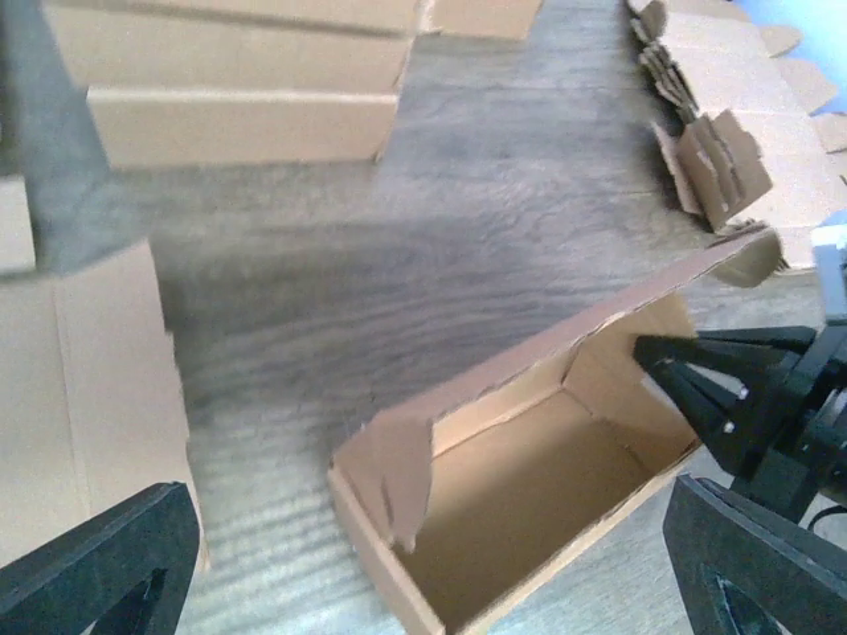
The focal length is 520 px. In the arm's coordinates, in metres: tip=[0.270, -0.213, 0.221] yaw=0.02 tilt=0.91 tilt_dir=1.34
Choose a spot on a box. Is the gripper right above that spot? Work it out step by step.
Box: pixel (474, 488)
Where the gripper would land: (311, 546)
Error right in the image ≈ 0.094 m
Error up in the image ≈ 0.033 m
Image right, in the arm's axes = (cos(yaw), sin(yaw)) = (cos(0.02), sin(0.02)) = (1.000, 0.020)
Image up, in the arm's axes = (-sin(yaw), cos(yaw)) = (-0.020, 1.000)
Move = error right × image right + error up × image up = 0.094 × (1.000, 0.020) + 0.033 × (-0.020, 1.000) = (0.093, 0.035) m
New position = tip + move = (0.270, -0.213) + (0.093, 0.035) = (0.363, -0.178) m
Distance to move = √(0.093² + 0.035²) = 0.099 m
Lined up (within 0.02 m)? 0.099 ≥ 0.02, so no
